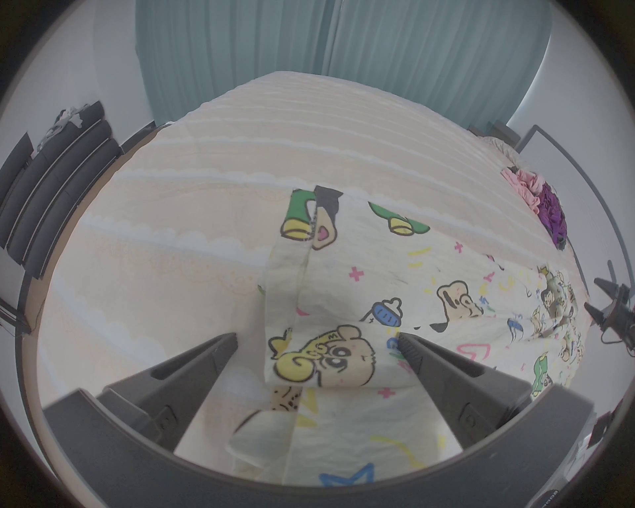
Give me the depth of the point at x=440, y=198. 7.0in.
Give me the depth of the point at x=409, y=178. 7.3in.
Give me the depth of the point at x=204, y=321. 3.2in.
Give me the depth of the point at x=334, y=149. 7.5in.
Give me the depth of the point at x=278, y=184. 5.7in.
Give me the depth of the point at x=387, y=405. 2.8in.
